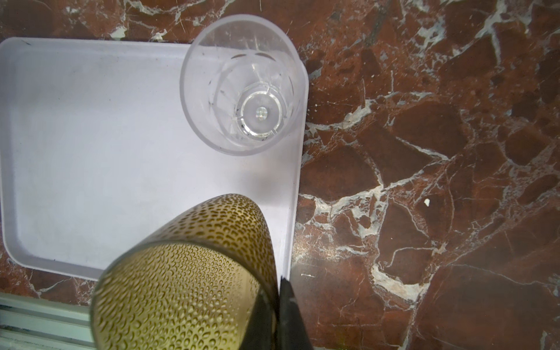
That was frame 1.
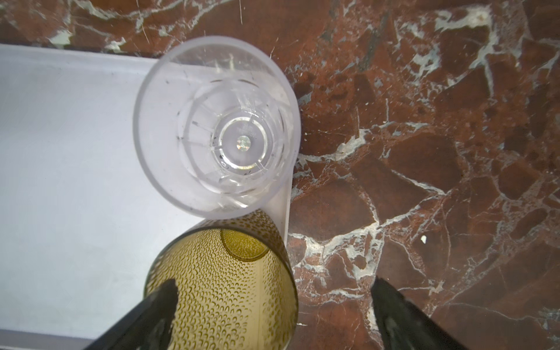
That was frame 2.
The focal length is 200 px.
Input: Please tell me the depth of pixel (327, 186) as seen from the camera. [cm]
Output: 19.3 centimetres
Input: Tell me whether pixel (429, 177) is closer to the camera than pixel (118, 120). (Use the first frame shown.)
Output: yes
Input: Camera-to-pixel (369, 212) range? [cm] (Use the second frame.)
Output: 19.5 centimetres
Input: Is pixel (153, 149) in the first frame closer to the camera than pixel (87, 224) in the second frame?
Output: no
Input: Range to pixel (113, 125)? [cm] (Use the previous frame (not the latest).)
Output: 24.1 centimetres
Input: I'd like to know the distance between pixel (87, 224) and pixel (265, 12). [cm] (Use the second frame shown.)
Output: 25.7 centimetres
